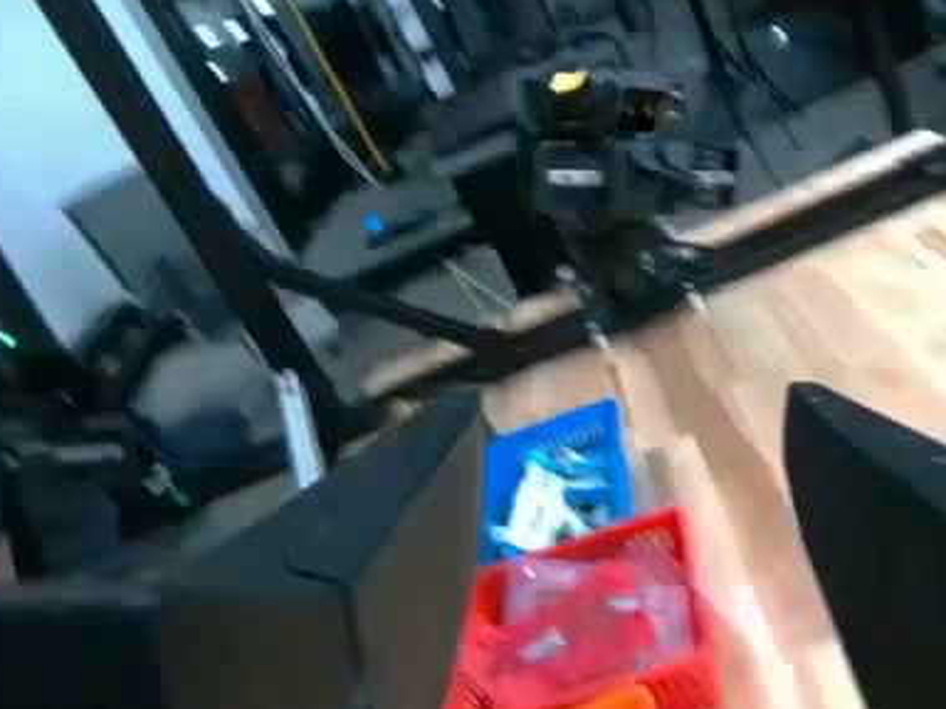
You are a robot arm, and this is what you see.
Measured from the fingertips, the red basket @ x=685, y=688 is 35 cm away.
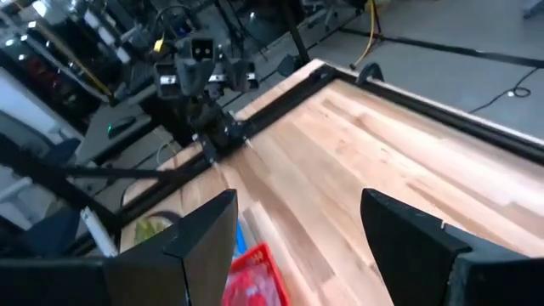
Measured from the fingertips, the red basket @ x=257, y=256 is 35 cm away.
